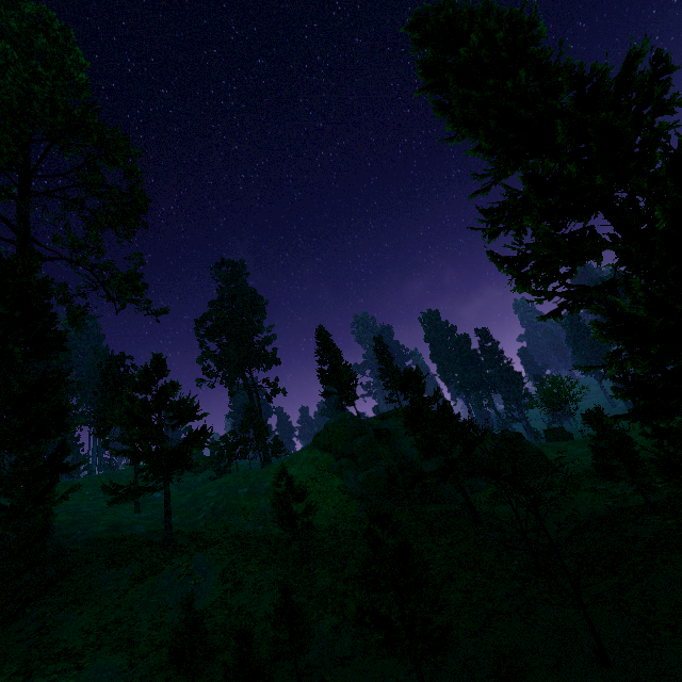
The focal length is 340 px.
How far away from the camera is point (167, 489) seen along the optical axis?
29.0m

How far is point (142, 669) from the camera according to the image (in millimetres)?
15273

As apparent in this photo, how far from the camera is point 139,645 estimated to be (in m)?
16.9

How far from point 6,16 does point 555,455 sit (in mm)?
79425

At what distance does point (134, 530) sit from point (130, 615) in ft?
50.0

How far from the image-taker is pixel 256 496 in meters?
36.9

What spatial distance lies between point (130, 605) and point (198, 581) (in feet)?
12.2

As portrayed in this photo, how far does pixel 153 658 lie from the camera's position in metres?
16.0

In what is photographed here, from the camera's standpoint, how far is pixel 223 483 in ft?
142

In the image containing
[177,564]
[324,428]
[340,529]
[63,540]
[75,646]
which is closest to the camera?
[75,646]

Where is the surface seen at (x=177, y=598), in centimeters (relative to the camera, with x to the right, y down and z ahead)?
(-969, 1525, 2020)

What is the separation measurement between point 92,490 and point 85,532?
125 ft

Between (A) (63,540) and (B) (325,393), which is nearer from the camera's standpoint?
(A) (63,540)

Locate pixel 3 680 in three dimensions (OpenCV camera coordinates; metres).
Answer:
(-14.60, 14.69, 14.76)

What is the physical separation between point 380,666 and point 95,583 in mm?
20893

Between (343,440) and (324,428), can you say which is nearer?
(343,440)

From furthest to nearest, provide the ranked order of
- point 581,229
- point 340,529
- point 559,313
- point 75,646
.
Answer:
point 340,529 > point 75,646 > point 559,313 > point 581,229

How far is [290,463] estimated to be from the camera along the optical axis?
40594 millimetres

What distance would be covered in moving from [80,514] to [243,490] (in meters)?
16.6

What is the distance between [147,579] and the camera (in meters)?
22.0

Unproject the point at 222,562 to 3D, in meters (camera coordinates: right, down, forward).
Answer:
(-8.26, 15.38, 23.72)

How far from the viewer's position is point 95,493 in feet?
196

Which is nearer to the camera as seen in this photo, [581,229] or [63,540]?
[581,229]
